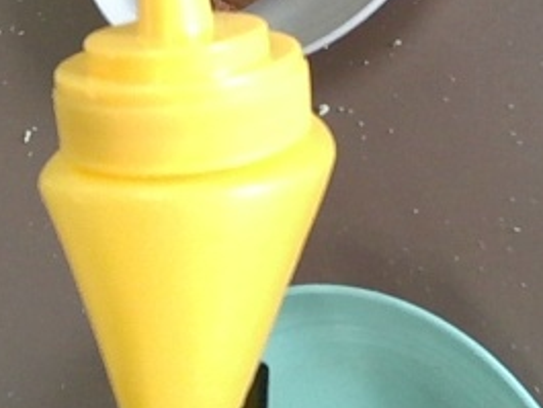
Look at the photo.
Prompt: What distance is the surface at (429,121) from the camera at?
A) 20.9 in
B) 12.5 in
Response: B

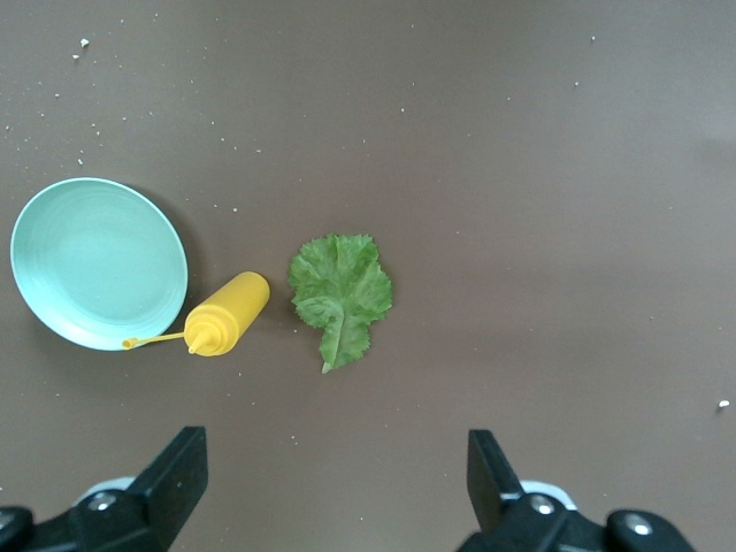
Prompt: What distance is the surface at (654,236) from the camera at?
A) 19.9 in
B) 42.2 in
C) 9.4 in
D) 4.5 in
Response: A

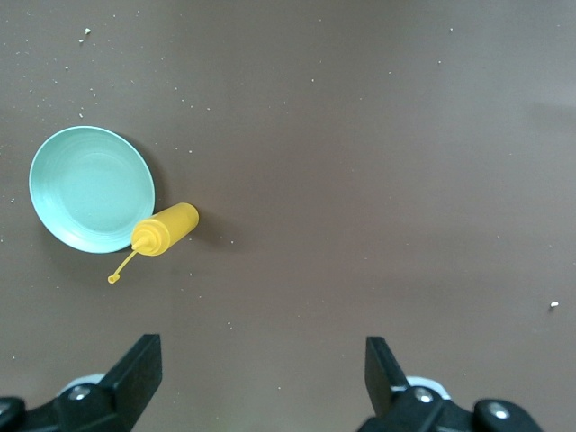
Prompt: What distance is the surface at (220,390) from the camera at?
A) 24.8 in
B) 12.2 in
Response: A

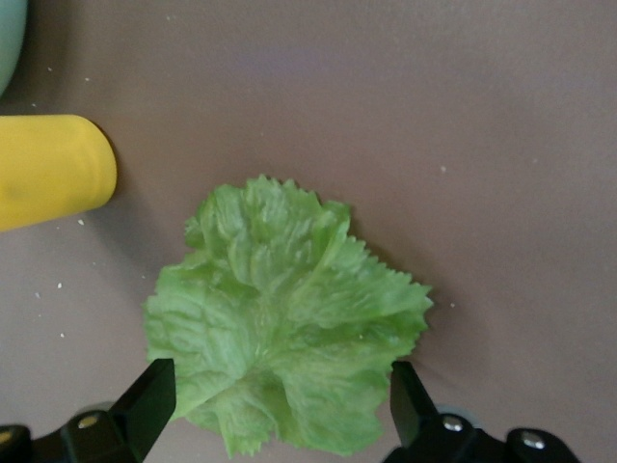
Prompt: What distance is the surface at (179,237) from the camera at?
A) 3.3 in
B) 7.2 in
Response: B

